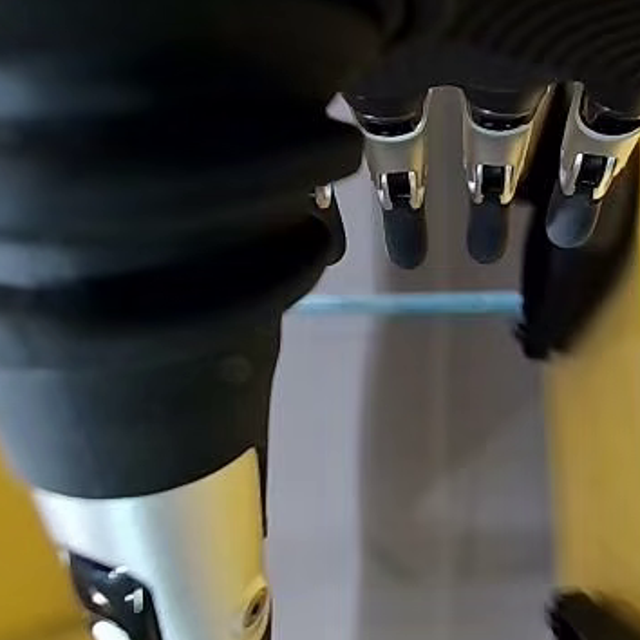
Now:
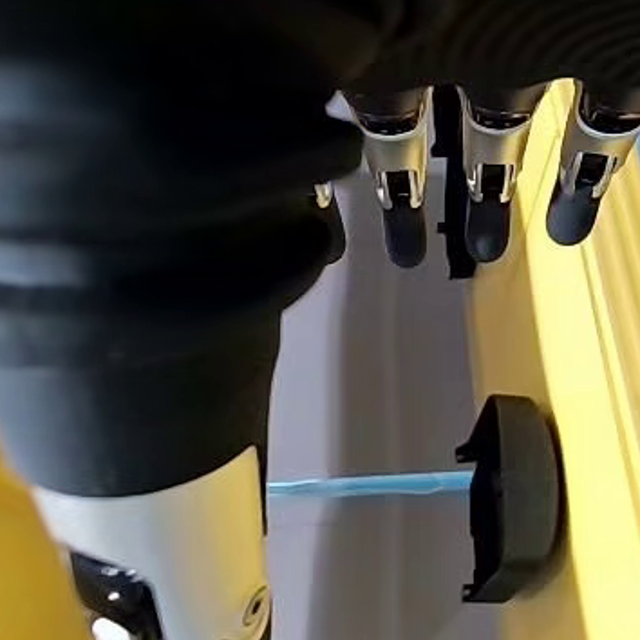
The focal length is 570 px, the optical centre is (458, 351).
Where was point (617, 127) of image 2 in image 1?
on the gripper
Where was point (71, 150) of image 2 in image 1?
on the gripper
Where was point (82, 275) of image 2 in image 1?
on the gripper
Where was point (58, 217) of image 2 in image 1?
on the gripper
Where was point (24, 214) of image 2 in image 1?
on the gripper
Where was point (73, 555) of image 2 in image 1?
on the gripper
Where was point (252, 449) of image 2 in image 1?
on the gripper
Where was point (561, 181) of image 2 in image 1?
on the gripper
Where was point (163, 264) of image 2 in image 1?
on the gripper
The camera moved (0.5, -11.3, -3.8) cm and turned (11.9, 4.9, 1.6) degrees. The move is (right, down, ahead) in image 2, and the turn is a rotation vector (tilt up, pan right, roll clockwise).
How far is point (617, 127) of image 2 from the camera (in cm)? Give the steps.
In image 1: it moves with the camera, so can't triangulate
Estimated depth ≈ 12.3 cm
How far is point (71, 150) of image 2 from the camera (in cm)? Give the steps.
In image 1: it moves with the camera, so can't triangulate
Estimated depth ≈ 4.7 cm
